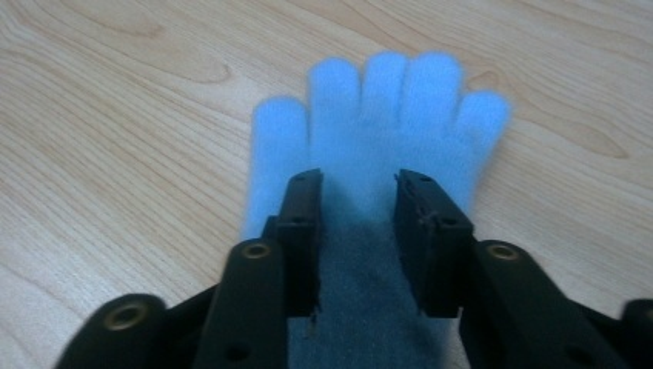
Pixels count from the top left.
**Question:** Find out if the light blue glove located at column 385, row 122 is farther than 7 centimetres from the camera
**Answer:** Yes.

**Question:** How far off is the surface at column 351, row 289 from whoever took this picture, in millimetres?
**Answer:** Roughly 85 millimetres.

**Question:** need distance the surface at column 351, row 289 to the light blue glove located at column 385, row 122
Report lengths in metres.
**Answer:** It's about 0.053 metres.

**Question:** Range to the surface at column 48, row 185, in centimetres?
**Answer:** It's 11.9 centimetres away.

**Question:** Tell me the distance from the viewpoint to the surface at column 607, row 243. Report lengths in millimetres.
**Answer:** Approximately 113 millimetres.

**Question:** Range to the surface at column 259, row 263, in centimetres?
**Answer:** Looks like 6.6 centimetres.

